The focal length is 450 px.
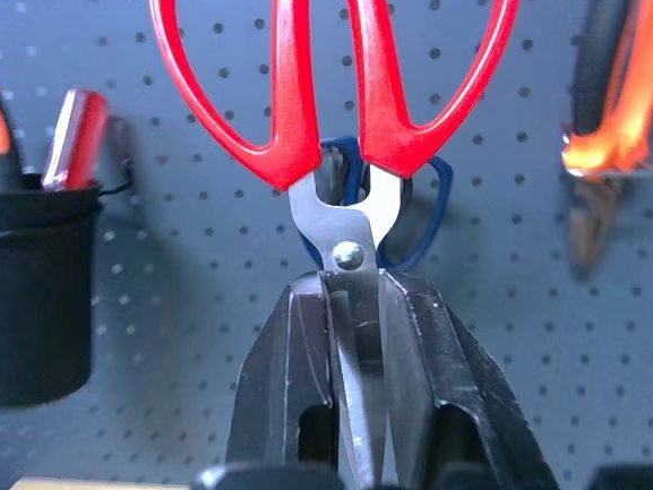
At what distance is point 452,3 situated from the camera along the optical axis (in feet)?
0.752

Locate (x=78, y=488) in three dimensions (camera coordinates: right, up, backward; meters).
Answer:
(-0.214, -0.211, -0.373)

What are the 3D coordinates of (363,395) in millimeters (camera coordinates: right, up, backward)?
(9, -35, -104)

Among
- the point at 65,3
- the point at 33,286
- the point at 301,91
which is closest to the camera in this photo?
the point at 301,91

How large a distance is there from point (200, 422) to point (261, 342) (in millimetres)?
305

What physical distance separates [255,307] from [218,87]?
0.142 meters

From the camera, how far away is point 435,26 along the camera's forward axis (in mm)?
233

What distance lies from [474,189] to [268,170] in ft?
0.607

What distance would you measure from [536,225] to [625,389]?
0.429ft

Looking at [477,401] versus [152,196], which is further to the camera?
[152,196]

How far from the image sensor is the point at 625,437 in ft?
0.984

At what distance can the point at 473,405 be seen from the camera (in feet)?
0.210

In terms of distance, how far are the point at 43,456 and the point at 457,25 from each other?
46.5 centimetres

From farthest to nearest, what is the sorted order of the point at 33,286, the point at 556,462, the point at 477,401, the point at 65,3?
the point at 556,462
the point at 65,3
the point at 33,286
the point at 477,401

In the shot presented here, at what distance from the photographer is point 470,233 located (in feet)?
0.870

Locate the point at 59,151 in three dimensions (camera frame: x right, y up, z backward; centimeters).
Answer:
(-15.0, 5.3, -24.4)

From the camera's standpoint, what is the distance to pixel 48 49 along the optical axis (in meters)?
0.264

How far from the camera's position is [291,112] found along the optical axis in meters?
0.097

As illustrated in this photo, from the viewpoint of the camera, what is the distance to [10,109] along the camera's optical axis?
0.912 ft

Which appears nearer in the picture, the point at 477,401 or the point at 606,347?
the point at 477,401

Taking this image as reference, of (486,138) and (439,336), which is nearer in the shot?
(439,336)

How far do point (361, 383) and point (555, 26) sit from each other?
218 millimetres

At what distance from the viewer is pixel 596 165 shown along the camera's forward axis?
215 millimetres
